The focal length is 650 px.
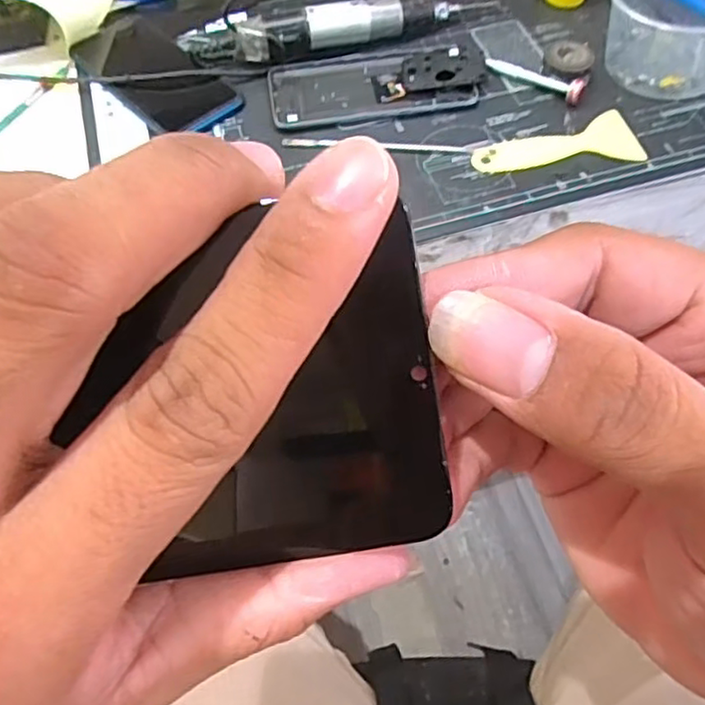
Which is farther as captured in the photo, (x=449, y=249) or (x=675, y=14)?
(x=675, y=14)

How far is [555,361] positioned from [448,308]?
0.069ft

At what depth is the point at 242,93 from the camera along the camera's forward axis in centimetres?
52.5

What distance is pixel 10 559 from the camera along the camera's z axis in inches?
3.45

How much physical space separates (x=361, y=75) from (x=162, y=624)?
49.6cm

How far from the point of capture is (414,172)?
478 millimetres

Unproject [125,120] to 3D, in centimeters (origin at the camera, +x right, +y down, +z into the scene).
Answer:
(-18.1, -18.5, 51.8)

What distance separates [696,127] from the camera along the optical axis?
0.489m

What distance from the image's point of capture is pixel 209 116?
1.682ft

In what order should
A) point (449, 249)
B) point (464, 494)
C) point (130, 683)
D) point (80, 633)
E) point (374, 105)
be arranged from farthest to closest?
point (374, 105), point (449, 249), point (464, 494), point (130, 683), point (80, 633)

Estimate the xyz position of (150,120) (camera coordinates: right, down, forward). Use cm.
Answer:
(-15.9, -18.3, 51.5)

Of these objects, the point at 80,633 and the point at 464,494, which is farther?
the point at 464,494

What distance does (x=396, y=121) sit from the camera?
506 mm

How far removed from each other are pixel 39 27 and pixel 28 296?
0.612 meters

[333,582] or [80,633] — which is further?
[333,582]

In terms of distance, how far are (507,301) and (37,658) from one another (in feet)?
0.302

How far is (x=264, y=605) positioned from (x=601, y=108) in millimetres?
492

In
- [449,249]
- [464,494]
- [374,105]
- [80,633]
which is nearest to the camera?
[80,633]

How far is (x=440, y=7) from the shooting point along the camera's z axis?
0.550m

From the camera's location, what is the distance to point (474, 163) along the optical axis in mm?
479

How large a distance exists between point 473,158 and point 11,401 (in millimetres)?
444

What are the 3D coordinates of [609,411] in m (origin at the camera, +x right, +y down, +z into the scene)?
(0.043, 0.010, 0.108)

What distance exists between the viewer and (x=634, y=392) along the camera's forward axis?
0.352ft
